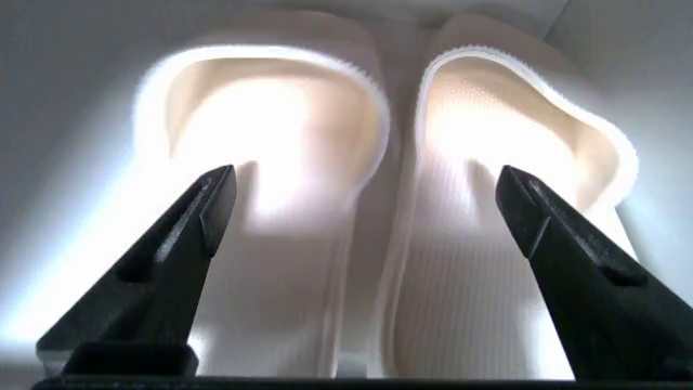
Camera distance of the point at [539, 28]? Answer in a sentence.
The camera is separated from the point at [539, 28] by 9.9 in.
